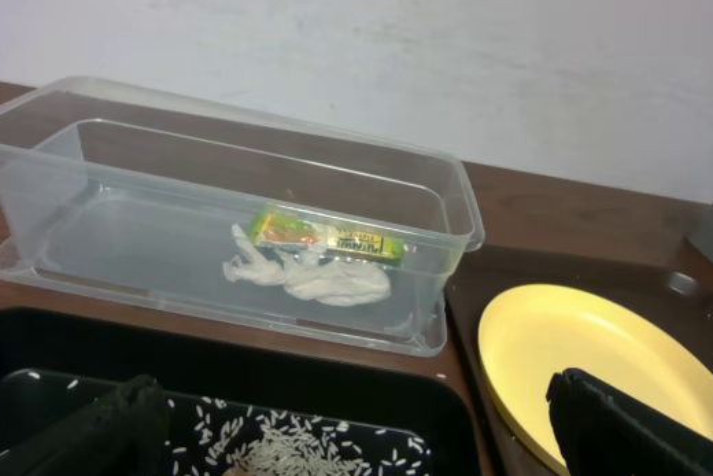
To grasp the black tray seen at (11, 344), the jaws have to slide left.
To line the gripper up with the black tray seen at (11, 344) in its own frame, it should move 183mm left and 83mm down.
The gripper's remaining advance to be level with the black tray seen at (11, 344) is 115mm.
